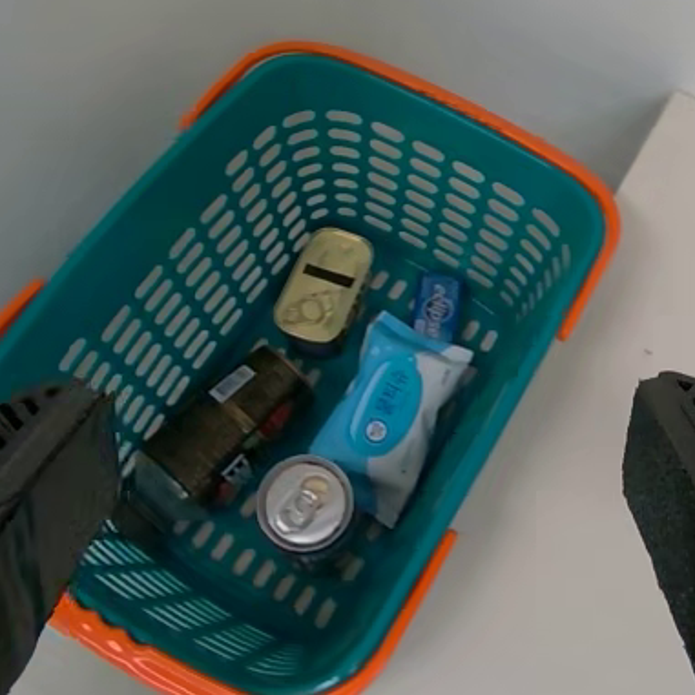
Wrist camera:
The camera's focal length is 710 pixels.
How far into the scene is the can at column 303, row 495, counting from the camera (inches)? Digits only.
15.9
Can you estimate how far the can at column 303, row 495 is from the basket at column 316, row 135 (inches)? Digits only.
10.9
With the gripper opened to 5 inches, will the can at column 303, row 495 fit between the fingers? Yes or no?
Yes
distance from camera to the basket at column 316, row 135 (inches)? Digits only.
21.2
